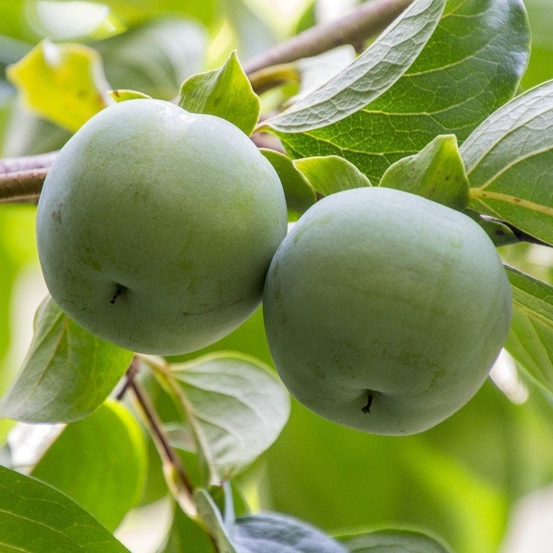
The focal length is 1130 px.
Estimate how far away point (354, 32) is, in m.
0.391
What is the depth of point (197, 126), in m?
0.245
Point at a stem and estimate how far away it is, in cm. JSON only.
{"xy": [163, 447], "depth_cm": 33.7}
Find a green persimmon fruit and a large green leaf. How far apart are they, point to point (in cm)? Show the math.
Green persimmon fruit: pixel (159, 227), depth: about 23.5 cm
Large green leaf: pixel (515, 163), depth: about 25.6 cm
Gap across the image: about 8.0 cm
Depth gap = 25.6 - 23.5 = 2.1 cm
Straight-line distance = sqrt(gap across the image^2 + depth gap^2) = sqrt(8.0^2 + 2.1^2) = 8.3 cm
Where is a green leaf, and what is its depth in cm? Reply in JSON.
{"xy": [229, 410], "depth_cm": 34.6}
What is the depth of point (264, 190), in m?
0.245
